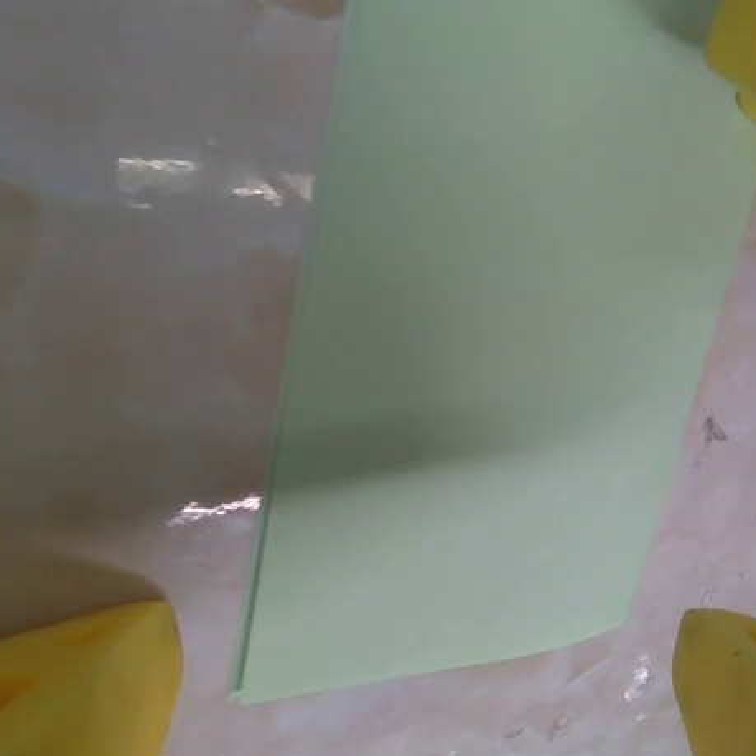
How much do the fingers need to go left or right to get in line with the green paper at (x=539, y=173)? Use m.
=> 0.017 metres right
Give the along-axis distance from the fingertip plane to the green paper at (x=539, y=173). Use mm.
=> 40 millimetres
